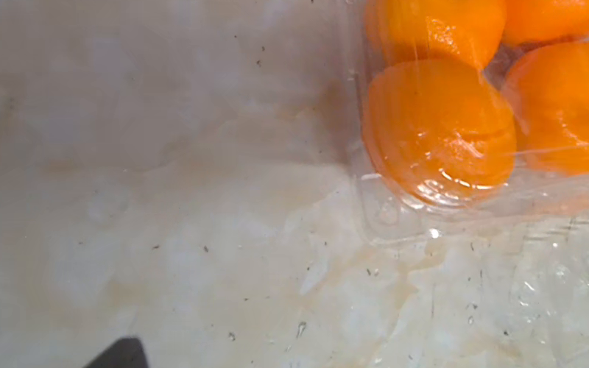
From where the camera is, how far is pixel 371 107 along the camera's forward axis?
0.701 ft

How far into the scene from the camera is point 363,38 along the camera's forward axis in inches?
10.04

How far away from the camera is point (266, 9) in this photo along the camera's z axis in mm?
257

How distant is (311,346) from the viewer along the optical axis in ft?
0.82

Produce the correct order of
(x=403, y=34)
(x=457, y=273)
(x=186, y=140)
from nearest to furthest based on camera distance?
(x=403, y=34)
(x=186, y=140)
(x=457, y=273)

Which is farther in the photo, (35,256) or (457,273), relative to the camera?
(457,273)

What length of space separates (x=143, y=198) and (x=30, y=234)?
0.139ft

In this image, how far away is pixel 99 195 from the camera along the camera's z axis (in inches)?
9.34

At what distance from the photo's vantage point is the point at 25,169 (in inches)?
9.17

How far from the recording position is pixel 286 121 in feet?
0.83

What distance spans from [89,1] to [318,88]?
11.3cm

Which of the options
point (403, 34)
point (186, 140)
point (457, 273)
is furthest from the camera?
point (457, 273)

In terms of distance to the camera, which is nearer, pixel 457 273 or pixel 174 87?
pixel 174 87

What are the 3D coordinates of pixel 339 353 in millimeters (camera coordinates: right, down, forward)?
(24, 72, 251)

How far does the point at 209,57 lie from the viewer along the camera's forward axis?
0.25 m

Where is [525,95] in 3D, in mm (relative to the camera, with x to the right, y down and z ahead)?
(121, -43, 241)

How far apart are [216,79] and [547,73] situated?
6.62 inches

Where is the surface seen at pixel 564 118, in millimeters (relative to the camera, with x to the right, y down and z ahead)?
(136, -30, 231)

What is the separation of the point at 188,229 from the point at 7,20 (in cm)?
11.6

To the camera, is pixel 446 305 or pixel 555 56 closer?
pixel 555 56

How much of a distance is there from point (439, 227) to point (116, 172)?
159 millimetres

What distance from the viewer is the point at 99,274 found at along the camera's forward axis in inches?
9.27
